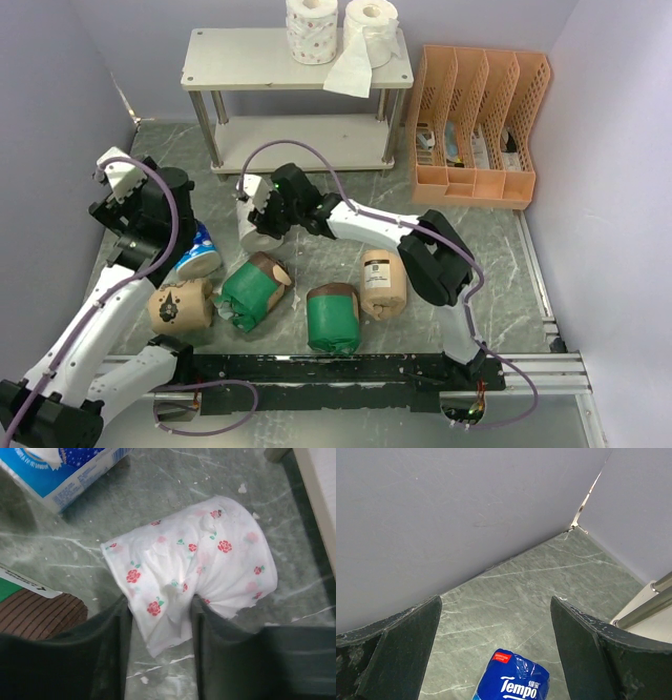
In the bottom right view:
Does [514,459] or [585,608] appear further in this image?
[585,608]

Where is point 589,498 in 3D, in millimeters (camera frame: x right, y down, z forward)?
(258, -231, 613)

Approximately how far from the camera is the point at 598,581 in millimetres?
551

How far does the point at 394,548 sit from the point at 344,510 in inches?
3.63

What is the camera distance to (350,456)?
8.27 inches

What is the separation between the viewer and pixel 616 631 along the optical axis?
0.086m

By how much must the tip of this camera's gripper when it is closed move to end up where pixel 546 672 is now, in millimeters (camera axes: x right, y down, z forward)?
(65, 132, 167)

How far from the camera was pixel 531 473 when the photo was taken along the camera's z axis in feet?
1.278

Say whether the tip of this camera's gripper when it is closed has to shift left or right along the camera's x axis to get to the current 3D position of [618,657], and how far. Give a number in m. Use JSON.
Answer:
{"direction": "right", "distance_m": 0.037}

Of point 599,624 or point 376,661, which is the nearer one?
point 376,661

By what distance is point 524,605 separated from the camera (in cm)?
48.2

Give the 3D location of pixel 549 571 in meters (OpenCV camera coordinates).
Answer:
(0.123, -0.012, 0.550)

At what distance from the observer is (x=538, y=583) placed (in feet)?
1.713

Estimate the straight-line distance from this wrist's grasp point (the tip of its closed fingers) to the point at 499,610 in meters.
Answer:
0.324

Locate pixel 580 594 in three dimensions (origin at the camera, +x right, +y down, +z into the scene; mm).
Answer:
(197, 48, 520)

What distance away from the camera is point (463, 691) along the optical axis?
370 mm

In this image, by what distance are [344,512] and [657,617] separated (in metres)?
0.575

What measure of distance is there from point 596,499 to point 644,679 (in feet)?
2.085

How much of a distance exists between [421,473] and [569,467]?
0.331 m

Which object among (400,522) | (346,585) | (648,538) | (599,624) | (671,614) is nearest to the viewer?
(599,624)

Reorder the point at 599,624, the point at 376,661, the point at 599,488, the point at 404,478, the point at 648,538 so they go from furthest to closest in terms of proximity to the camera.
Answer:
the point at 599,488, the point at 648,538, the point at 404,478, the point at 599,624, the point at 376,661

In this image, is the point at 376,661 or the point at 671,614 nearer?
the point at 376,661

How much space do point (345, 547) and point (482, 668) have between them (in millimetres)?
302

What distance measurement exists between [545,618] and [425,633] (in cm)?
38.6

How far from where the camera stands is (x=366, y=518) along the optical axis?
263mm

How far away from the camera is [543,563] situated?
1.841 ft

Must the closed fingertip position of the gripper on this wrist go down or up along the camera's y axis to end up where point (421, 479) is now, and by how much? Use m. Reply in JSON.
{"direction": "up", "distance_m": 0.145}
